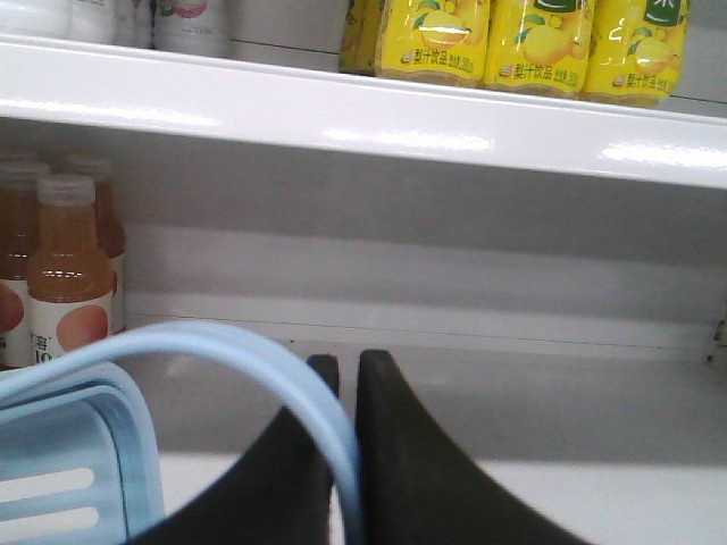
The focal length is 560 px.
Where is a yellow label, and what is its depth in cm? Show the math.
Position in the image: (539, 36)
Opposite edges: (490, 37), (588, 48)
Apparent size = √((588 - 490)² + (48 - 37)²) = 99 px
Actual size ≈ 5.6 cm
Depth = focal length × actual size / apparent size = 560 × 5.6 / 99 = 31.7 cm
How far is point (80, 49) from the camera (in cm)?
22.8
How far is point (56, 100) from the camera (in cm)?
23.2
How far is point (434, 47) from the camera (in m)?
0.313
